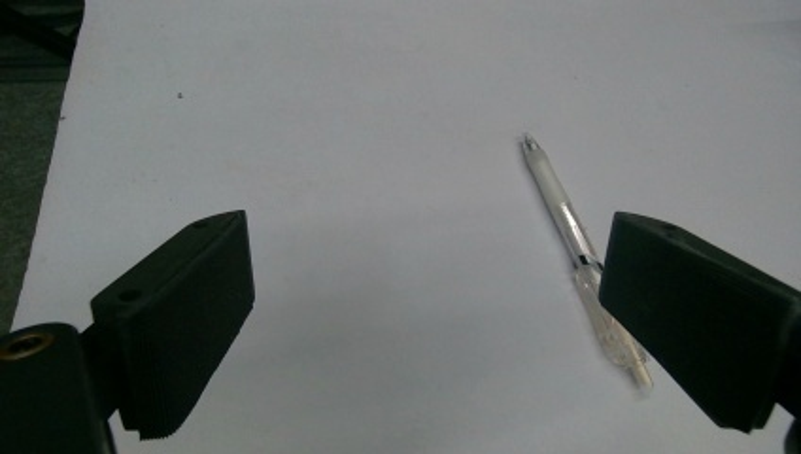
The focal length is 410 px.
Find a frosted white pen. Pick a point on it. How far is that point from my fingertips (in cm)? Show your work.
Where the fingertips would meet: pixel (437, 234), depth ≈ 11.2 cm
Frosted white pen: pixel (624, 352), depth ≈ 19.0 cm
Ahead = object depth - fingertip depth = 19.0 - 11.2 = 7.8 cm
Right of the fingertips ≈ 9.4 cm
Down from the fingertips ≈ 5.6 cm
Distance = √(ahead² + right² + down²) = √(7.8² + 9.4² + 5.6²) = 13.4 cm
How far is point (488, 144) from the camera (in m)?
0.25
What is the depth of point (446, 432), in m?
0.17
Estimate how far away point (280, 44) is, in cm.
27.0
